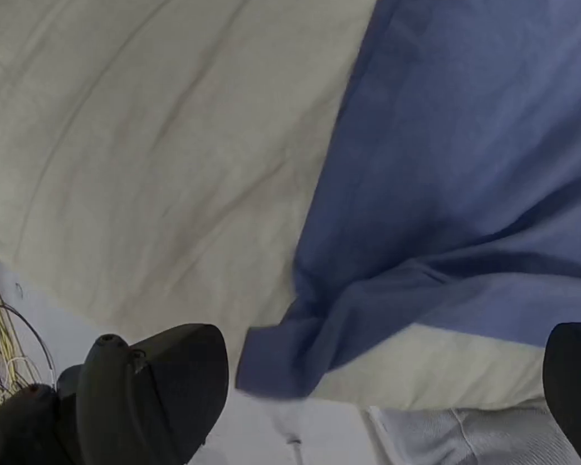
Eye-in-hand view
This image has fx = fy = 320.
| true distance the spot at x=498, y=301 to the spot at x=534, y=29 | 18 cm |
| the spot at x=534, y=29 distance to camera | 13 cm |
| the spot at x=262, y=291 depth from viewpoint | 15 cm |
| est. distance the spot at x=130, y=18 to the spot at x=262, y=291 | 16 cm |
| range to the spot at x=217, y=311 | 15 cm |
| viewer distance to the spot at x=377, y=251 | 15 cm |
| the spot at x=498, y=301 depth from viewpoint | 15 cm |
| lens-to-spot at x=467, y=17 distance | 13 cm |
